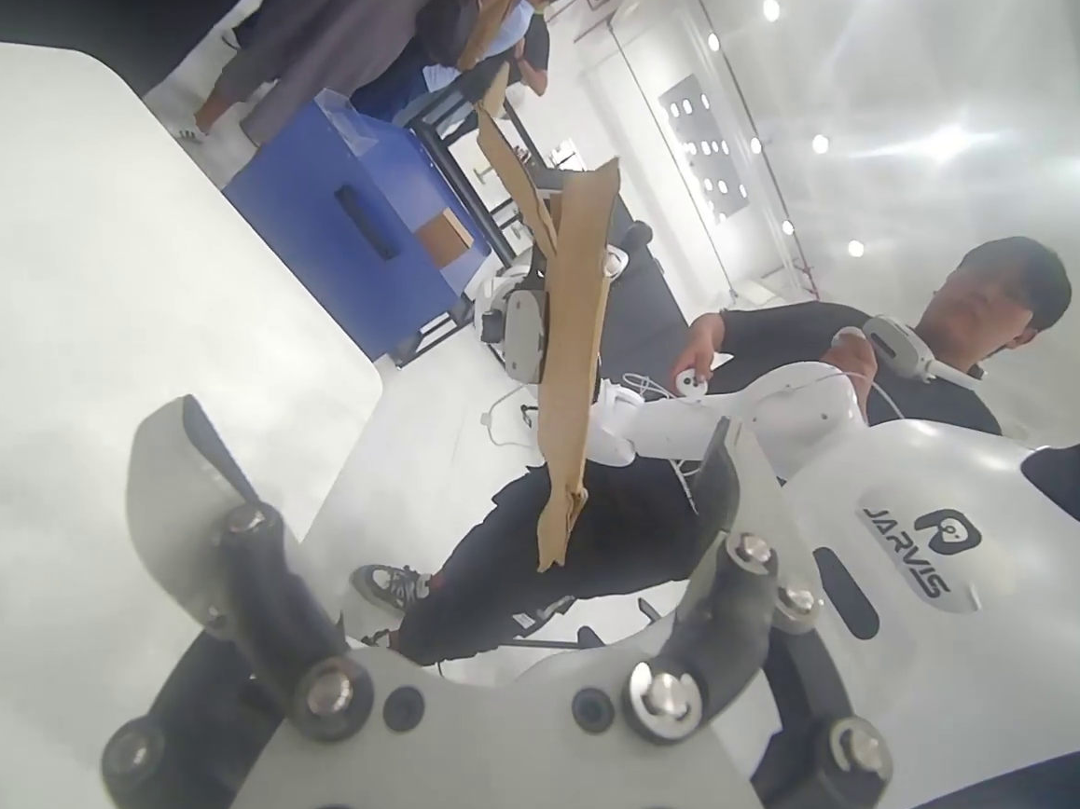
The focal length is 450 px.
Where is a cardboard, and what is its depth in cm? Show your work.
Location: (443, 235)
Edge pixels: (431, 220), (458, 257)
Size in pixels = √((458 − 431)² + (257 − 220)²) = 46 px
Real size ≈ 8.5 cm
Distance from the camera = focal length × real size ÷ size in pixels = 450 × 8.5 ÷ 46 = 83.2 cm
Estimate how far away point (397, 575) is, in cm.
148.3
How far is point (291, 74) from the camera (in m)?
1.347
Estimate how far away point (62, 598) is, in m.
0.275
